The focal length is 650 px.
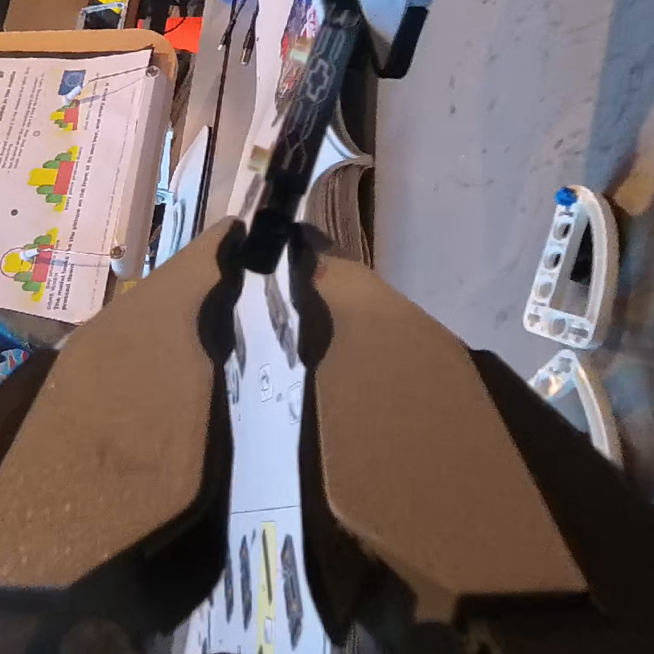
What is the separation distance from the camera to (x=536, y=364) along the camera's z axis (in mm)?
190

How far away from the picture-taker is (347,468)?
0.079 metres

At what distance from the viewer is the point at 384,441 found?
83mm

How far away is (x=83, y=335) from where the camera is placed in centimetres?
9.5

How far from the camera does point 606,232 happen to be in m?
0.161

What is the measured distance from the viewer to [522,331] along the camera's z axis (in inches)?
7.77

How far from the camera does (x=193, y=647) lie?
37.8 centimetres

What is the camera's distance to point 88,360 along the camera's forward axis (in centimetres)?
9.0
